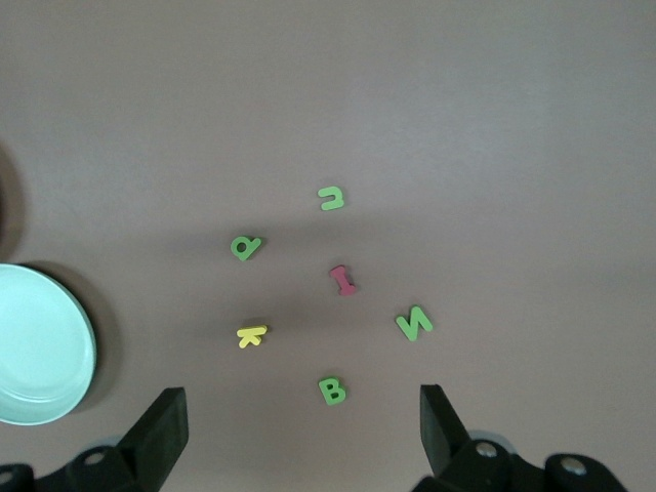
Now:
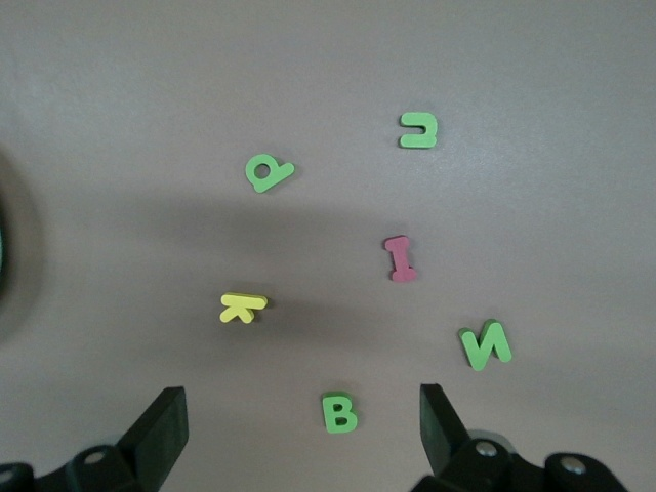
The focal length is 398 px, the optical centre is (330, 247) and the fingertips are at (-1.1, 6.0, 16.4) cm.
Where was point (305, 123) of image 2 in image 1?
[261, 210]
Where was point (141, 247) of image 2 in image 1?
[179, 312]
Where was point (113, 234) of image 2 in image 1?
[159, 308]
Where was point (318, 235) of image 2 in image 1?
[287, 278]
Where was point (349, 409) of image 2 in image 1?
[338, 386]
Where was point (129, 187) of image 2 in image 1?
[162, 275]
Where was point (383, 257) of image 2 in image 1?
[332, 282]
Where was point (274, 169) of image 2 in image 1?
[248, 244]
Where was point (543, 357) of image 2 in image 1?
[454, 321]
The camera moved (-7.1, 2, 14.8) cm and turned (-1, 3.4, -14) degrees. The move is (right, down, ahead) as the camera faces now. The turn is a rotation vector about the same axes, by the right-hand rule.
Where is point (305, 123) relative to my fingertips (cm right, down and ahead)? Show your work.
In image 1: (261, 210)
Lens distortion: small
Corrected for the turn = (261, 210) rotated by (1, -3.4, 14) degrees = (249, 184)
Disparity in y = 184 - 123 = 61 px
Pixels from centre = 184 - 247 = -63 px
Depth = (focal length × move down - pixels from centre × move ahead) / disparity = (398 × 2 - (-63) × 14.8) / 61 = (796 - (-932.4)) / 61 = 1728.4 / 61 = 28.3 cm
Right of the camera = (x - centre x) × depth / focal length = (305 - 330) × 28.3 / 398 = -1.8 cm
Down from the camera = (y - centre y) × depth / focal length = (123 - 247) × 28.3 / 398 = -8.8 cm
From the fingertips = (right, down, depth) - fingertips = (-1.8, -8.8, 28.3) - (-1.1, 6.0, 16.4) = (-0.7, -14.8, 11.9) cm
Between the fingers? no
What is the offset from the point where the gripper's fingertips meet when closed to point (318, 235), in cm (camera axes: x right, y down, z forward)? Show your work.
In image 1: (287, 278)
Lens distortion: small
Corrected for the turn = (287, 278) rotated by (1, -3.4, 14) degrees = (258, 257)
Disparity in x = 258 - 318 = -60 px
Pixels from centre = 258 - 330 = -72 px
Depth = (focal length × move right - pixels from centre × move ahead) / disparity = (398 × (-7.1) - (-72) × 14.8) / (-60) = (-2825.8 - (-1065.6)) / (-60) = -1760.2 / (-60) = 29.3 cm
Right of the camera = (x - centre x) × depth / focal length = (318 - 330) × 29.3 / 398 = -0.9 cm
Down from the camera = (y - centre y) × depth / focal length = (235 - 247) × 29.3 / 398 = -0.9 cm
From the fingertips = (right, down, depth) - fingertips = (-0.9, -0.9, 29.3) - (-1.1, 6.0, 16.4) = (0.2, -6.9, 12.9) cm
Between the fingers? no
